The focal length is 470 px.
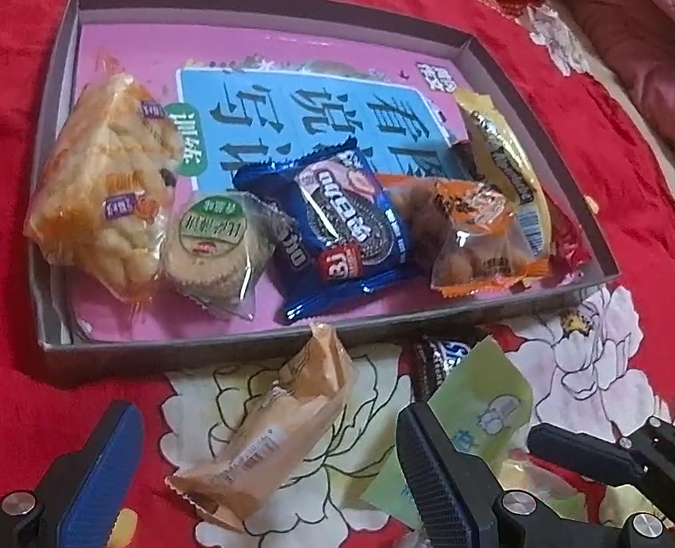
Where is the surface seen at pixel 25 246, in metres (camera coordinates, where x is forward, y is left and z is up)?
(0.155, 0.122, 0.012)

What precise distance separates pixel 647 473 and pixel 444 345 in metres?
0.117

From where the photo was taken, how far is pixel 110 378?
0.465 ft

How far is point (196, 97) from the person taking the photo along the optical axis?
9.07 inches

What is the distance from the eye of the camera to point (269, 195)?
0.190 metres

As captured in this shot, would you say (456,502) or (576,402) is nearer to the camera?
(456,502)

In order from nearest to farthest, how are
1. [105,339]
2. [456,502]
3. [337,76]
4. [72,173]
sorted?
[456,502], [72,173], [105,339], [337,76]

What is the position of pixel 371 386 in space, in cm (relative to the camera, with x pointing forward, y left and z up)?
(18.6, -1.4, -4.5)

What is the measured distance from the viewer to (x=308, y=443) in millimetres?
145

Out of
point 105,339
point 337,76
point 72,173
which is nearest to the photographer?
point 72,173

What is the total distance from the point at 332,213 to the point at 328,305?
0.121 ft

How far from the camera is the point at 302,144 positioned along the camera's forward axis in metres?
0.239

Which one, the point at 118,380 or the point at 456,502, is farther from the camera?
the point at 118,380

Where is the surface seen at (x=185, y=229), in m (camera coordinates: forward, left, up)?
(0.166, 0.056, 0.017)

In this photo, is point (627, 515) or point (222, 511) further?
point (627, 515)

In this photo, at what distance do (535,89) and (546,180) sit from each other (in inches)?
5.90

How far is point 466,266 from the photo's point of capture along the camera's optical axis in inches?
7.62

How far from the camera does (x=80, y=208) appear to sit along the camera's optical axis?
0.402ft

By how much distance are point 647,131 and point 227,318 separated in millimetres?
654

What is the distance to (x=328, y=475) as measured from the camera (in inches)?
6.54

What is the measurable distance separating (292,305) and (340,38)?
0.725ft

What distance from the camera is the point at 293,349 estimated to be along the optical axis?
6.54 inches
